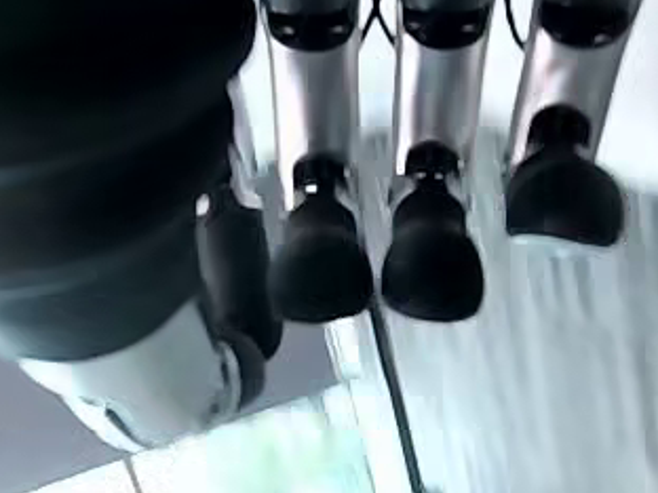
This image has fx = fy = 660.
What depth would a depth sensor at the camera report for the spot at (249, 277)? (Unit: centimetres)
about 17.2 cm
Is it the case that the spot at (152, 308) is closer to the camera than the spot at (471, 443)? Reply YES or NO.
YES
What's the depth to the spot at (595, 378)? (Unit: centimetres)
about 108.2 cm
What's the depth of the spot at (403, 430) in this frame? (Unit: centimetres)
about 198.9 cm
